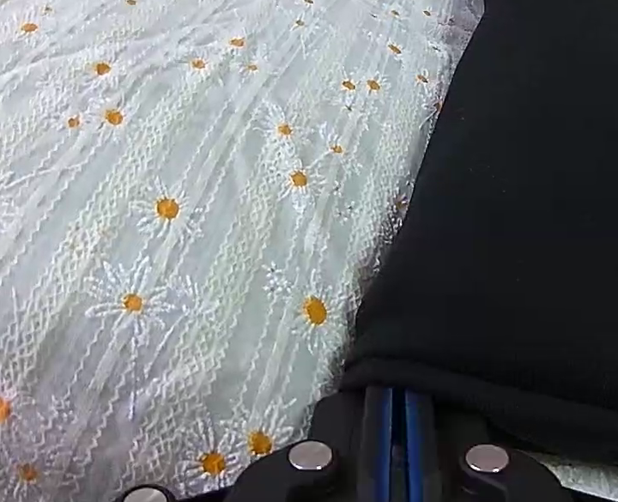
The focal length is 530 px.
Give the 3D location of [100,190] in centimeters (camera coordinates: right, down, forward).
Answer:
(-4.5, -1.2, 10.6)

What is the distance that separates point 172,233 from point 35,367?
41 mm

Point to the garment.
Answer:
(611, 231)

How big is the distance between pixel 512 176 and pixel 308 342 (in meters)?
0.072

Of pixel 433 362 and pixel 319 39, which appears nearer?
pixel 433 362

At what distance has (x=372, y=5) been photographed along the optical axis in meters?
0.229

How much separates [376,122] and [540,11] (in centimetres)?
9.6

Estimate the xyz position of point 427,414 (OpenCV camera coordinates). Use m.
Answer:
(0.021, 0.030, 0.093)

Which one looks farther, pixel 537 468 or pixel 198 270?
pixel 198 270

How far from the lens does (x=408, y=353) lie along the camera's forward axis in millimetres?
102

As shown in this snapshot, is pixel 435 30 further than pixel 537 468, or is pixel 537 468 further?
pixel 435 30

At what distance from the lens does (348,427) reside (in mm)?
90

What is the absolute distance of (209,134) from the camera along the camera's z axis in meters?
0.129

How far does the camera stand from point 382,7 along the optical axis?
234 millimetres

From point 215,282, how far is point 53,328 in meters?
0.034

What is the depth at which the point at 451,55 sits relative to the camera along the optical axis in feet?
0.741

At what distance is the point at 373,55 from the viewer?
18.9 cm

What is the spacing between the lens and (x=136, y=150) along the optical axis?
0.380 ft
